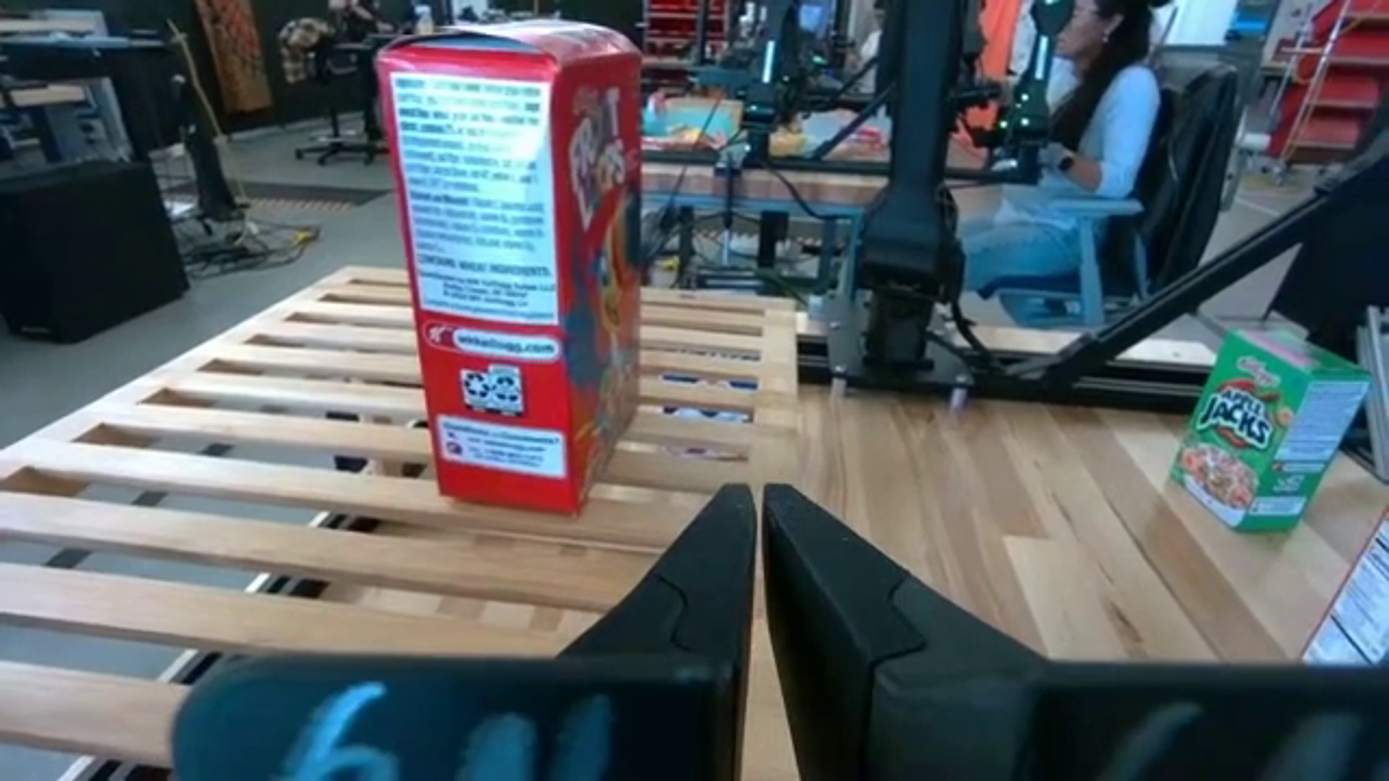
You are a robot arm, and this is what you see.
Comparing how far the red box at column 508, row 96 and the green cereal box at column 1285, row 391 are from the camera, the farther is the green cereal box.
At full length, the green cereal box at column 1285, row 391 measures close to 13.0cm.
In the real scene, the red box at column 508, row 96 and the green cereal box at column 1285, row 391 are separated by 51.4cm, point to point.
